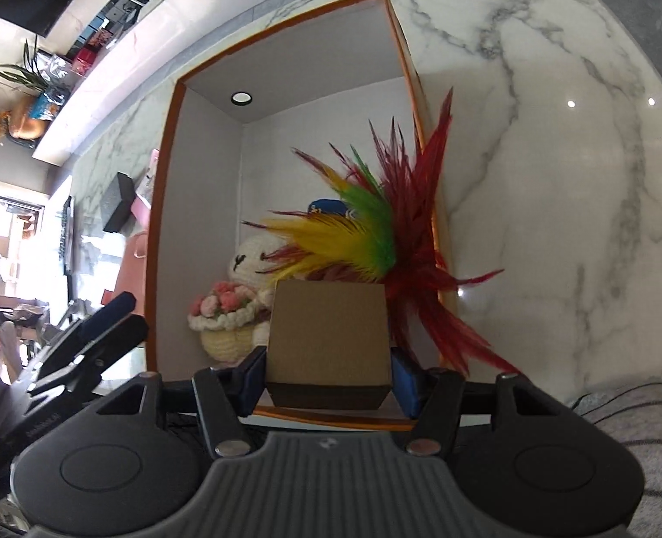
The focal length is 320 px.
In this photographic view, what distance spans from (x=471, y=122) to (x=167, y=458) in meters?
0.312

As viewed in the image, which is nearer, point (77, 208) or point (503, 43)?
point (503, 43)

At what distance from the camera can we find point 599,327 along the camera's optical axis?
192mm

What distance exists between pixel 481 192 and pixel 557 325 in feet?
0.409

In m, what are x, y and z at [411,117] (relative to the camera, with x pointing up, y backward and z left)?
(0.137, -0.268, -0.072)

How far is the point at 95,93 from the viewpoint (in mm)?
1221

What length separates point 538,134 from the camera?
23.1 cm

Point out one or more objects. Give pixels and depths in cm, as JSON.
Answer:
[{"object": "flower basket", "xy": [231, 301], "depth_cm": 23.0}]

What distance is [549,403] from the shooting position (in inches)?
2.64

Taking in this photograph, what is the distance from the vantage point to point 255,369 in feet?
0.341

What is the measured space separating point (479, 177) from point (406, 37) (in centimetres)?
19.3

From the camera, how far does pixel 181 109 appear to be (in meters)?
0.266

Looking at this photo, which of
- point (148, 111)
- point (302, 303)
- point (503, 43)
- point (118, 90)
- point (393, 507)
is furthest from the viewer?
point (118, 90)

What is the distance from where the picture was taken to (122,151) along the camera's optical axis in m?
0.482

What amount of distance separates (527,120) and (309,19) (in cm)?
20.9

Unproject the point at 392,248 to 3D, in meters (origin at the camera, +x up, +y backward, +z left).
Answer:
(0.011, -0.171, -0.032)

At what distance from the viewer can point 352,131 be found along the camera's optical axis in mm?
289

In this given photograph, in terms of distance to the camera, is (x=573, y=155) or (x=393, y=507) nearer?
(x=393, y=507)
